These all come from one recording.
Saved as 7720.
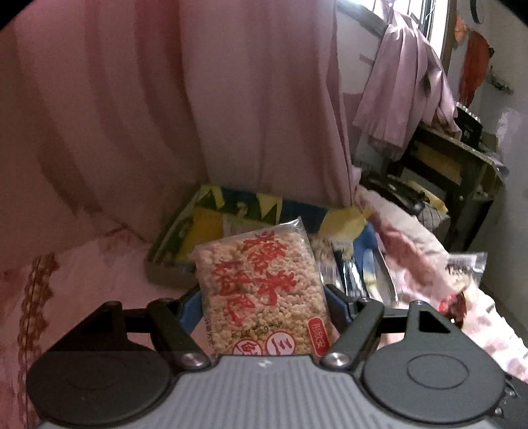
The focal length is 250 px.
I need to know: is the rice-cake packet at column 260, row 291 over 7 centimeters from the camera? Yes
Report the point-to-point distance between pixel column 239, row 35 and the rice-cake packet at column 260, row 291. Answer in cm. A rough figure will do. 39 centimeters
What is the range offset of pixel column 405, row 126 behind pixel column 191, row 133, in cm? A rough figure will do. 21 centimeters
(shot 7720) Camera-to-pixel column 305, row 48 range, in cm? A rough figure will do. 32 centimeters
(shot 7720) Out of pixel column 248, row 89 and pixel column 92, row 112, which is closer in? Pixel column 92, row 112
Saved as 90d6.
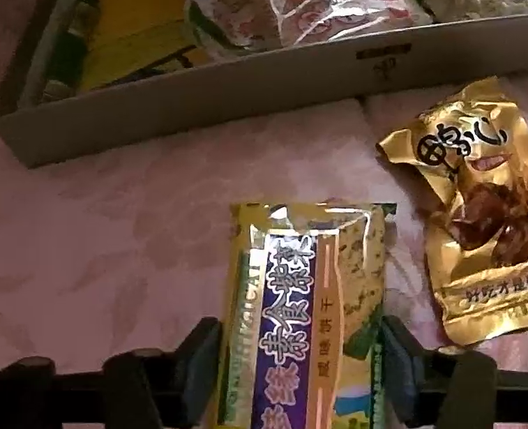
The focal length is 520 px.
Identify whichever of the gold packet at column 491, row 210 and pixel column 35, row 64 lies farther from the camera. Pixel column 35, row 64
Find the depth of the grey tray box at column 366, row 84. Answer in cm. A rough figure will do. 22 centimeters
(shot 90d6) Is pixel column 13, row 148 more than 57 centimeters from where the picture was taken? No
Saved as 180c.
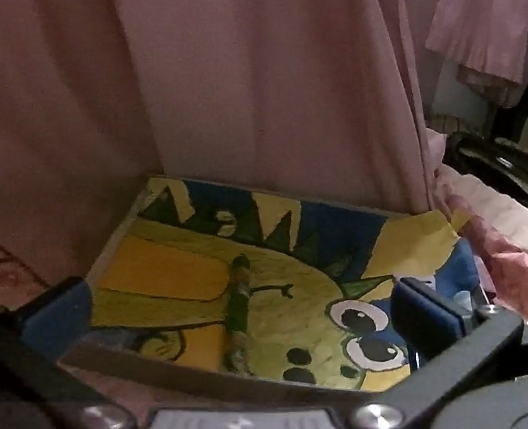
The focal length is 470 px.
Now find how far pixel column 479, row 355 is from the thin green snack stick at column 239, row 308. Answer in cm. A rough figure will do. 34 centimeters
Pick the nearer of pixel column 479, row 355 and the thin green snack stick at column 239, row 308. Pixel column 479, row 355
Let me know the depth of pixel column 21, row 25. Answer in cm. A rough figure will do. 36 centimeters
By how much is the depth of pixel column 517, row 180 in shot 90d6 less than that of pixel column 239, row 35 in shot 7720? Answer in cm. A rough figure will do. 12 centimeters
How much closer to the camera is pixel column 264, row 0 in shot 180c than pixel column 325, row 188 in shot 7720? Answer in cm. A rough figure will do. 7 centimeters
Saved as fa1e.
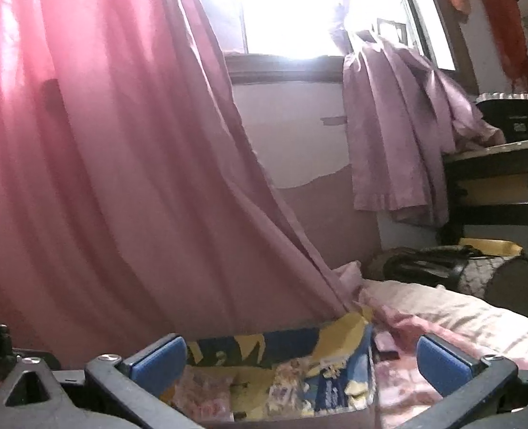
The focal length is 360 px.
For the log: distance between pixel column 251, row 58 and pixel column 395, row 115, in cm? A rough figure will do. 36 centimeters
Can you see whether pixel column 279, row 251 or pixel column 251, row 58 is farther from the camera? Pixel column 251, row 58
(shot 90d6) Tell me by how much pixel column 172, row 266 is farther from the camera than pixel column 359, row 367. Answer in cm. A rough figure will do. 6 centimeters
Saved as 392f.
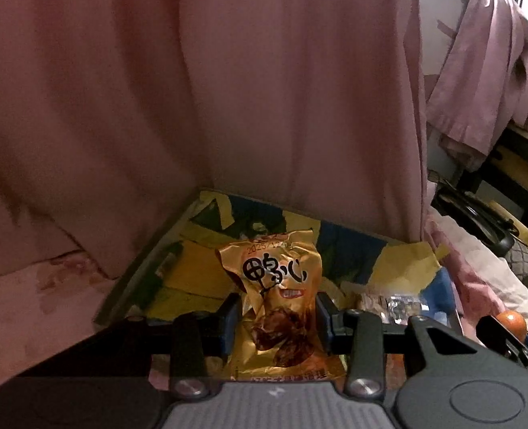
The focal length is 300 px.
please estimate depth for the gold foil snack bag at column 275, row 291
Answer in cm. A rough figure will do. 15 centimeters
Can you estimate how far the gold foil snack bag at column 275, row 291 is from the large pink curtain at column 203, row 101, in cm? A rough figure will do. 24 centimeters
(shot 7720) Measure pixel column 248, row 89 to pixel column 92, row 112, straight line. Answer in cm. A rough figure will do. 27 centimeters
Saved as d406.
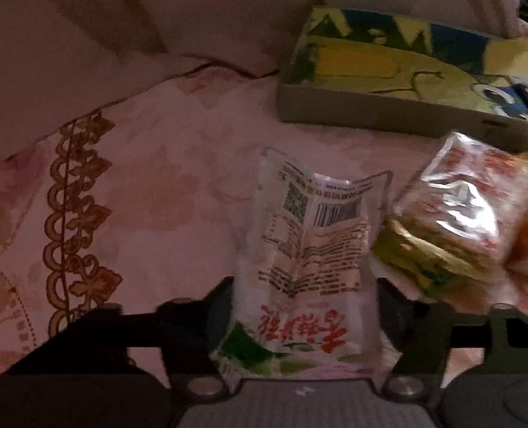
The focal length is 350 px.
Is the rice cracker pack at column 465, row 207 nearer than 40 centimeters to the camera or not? Yes
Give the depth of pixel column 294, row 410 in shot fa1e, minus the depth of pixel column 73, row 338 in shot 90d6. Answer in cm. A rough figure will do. 16 centimeters
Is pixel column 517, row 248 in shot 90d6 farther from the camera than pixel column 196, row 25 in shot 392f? No
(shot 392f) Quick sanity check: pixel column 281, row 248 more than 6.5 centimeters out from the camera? Yes
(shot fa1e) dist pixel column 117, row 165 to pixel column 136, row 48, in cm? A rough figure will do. 23 centimeters
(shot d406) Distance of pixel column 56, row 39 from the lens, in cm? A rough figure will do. 30 centimeters
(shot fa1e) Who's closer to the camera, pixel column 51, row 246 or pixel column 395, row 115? Pixel column 51, row 246
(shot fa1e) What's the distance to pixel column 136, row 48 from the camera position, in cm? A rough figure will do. 59 centimeters
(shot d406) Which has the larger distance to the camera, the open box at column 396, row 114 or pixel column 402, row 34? Pixel column 402, row 34
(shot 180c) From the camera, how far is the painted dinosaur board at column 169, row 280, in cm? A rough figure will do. 43 centimeters
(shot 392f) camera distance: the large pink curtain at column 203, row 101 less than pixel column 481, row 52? Yes
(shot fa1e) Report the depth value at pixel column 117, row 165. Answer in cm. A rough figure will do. 56 centimeters
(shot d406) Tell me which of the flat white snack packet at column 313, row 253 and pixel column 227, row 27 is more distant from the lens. Pixel column 227, row 27
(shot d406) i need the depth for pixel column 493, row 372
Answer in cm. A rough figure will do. 5 centimeters
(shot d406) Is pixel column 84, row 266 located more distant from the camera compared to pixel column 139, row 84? No
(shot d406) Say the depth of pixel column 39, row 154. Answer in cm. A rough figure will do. 24 centimeters
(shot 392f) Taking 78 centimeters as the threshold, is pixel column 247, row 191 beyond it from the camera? No
